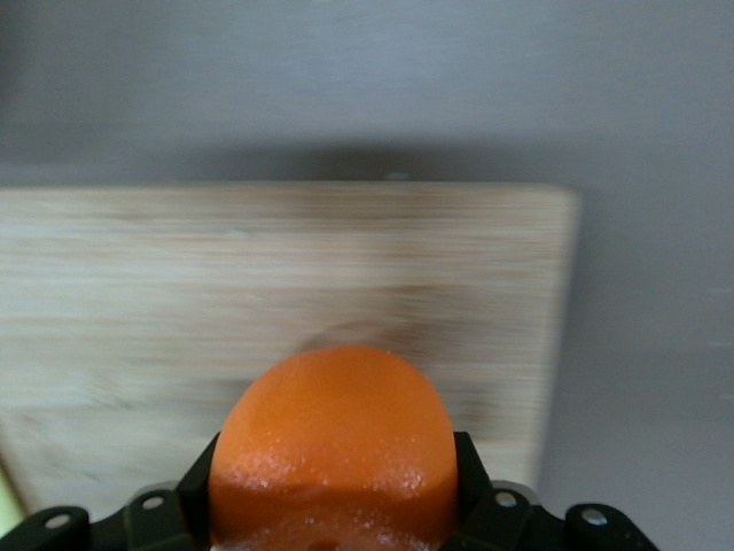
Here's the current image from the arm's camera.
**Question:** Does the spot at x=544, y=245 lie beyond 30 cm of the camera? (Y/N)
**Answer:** N

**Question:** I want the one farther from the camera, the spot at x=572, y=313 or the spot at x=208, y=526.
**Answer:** the spot at x=572, y=313

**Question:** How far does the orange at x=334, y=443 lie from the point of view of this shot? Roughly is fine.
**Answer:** around 11 cm

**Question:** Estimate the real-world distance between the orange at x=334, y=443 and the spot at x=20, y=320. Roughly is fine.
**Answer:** around 14 cm

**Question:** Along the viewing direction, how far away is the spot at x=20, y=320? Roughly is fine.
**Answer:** around 17 cm

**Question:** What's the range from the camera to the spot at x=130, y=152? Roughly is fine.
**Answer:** around 16 cm

